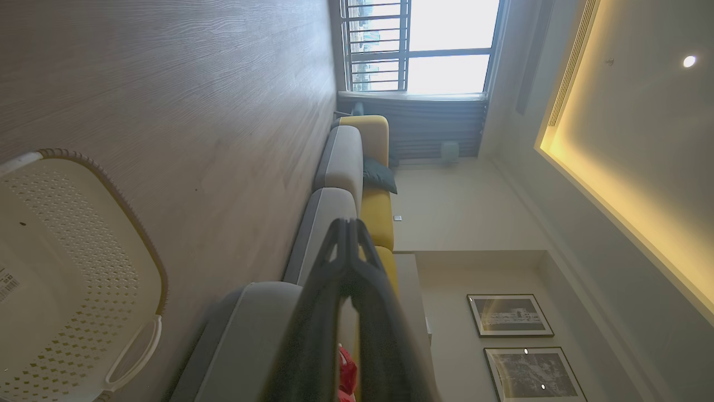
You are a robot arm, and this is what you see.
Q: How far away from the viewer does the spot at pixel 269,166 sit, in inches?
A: Approximately 52.3 in
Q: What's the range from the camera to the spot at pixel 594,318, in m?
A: Approximately 2.190 m
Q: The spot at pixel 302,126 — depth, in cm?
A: Approximately 193.3 cm
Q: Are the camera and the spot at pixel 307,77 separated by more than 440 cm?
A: No
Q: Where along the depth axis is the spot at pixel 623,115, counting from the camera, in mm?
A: Approximately 2476 mm
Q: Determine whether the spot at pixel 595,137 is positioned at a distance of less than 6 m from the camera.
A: Yes
